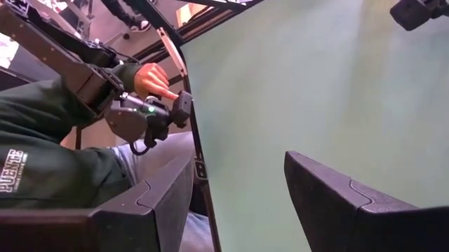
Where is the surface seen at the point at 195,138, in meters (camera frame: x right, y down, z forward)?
(-0.074, 0.038, 0.611)

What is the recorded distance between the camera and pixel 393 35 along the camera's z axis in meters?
0.476

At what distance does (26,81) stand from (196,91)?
8.644 feet

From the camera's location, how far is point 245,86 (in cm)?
59.7

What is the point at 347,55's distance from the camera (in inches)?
19.91

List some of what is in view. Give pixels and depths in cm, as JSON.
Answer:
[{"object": "control handle", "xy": [152, 114], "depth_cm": 40.4}]

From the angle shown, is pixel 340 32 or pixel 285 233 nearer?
pixel 285 233

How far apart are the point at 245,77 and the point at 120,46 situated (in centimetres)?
245.9

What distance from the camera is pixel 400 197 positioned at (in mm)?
381

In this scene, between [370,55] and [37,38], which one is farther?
[370,55]

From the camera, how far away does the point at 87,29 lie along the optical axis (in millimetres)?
2240

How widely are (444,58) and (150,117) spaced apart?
21.83 inches

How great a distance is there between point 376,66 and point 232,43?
1.217ft

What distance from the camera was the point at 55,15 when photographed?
1.910m

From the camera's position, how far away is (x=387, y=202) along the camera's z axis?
61 mm

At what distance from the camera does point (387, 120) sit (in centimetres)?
42.9

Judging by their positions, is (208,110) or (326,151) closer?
(326,151)

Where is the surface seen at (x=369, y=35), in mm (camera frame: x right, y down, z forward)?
(323, -196, 498)
